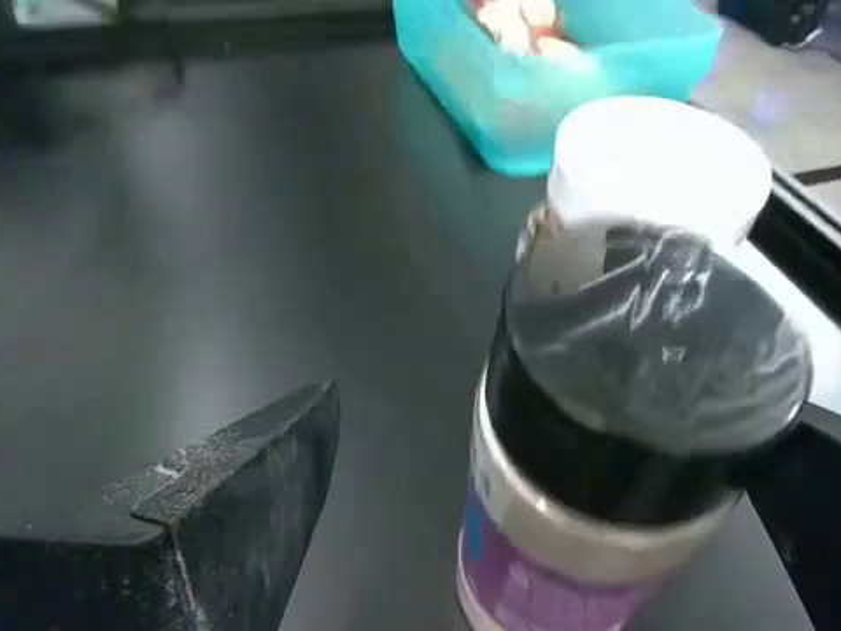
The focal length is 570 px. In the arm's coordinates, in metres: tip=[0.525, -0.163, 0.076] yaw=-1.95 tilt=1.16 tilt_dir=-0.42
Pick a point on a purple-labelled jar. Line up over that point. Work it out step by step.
Purple-labelled jar: at (636, 458)
Going straight down, the gripper lands at: (546, 407)
Error right in the image ≈ 0.004 m
Error up in the image ≈ -0.027 m
Image right, in the arm's axes = (cos(yaw), sin(yaw)) = (cos(-1.95), sin(-1.95)) = (-0.370, -0.929)
Image up, in the arm's axes = (-sin(yaw), cos(yaw)) = (0.929, -0.370)
Move = error right · image right + error up · image up = 0.004 · (-0.370, -0.929) + (-0.027) · (0.929, -0.370) = (-0.027, 0.006) m
Target = tip + move = (0.525, -0.163) + (-0.027, 0.006) = (0.498, -0.157) m
Length of the move = √((-0.027)² + 0.006²) = 0.028 m
Lined up already (within 0.02 m)? 0.028 ≥ 0.02, so no
